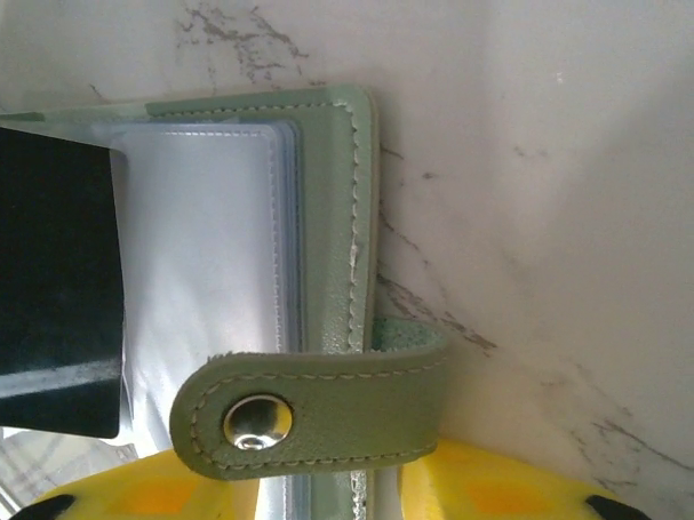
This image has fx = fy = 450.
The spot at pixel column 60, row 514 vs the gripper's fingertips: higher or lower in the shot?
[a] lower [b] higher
a
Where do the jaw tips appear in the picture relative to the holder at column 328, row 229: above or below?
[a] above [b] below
b
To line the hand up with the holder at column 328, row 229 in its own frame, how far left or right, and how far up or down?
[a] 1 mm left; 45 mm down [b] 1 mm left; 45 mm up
b
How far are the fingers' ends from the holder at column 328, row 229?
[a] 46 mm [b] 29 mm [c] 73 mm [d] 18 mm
a
